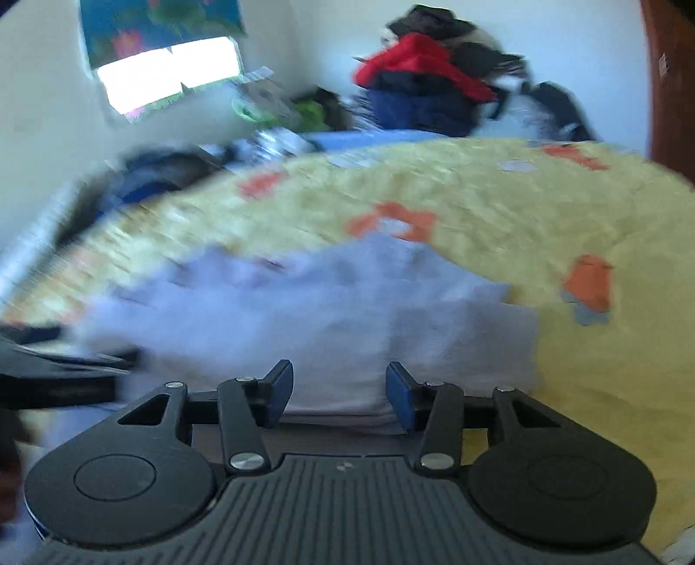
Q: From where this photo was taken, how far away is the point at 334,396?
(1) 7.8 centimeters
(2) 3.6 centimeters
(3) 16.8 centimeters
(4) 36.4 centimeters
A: 3
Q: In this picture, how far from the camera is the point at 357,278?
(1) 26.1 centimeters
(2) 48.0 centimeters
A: 1
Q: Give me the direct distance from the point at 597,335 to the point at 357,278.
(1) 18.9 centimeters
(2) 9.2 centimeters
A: 1
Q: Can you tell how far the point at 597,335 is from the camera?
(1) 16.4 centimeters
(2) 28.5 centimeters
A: 1
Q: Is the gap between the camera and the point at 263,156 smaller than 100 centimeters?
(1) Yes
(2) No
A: 1
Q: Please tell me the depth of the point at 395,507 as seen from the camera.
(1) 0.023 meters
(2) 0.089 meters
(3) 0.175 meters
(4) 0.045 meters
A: 4
